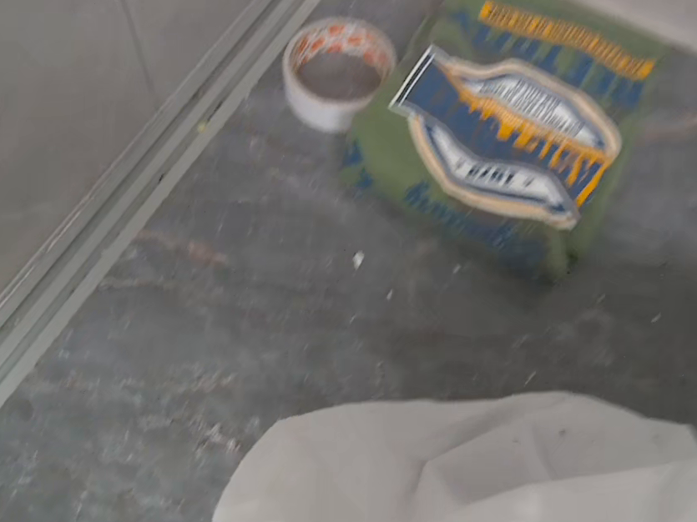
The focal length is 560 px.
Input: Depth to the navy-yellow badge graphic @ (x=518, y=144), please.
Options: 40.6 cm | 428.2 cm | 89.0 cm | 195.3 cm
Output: 40.6 cm
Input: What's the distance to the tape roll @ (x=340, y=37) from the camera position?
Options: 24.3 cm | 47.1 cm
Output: 47.1 cm
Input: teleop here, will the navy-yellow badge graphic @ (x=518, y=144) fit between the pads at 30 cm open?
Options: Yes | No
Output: Yes
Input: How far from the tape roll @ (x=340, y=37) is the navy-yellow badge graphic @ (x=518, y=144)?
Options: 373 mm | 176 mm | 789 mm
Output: 176 mm
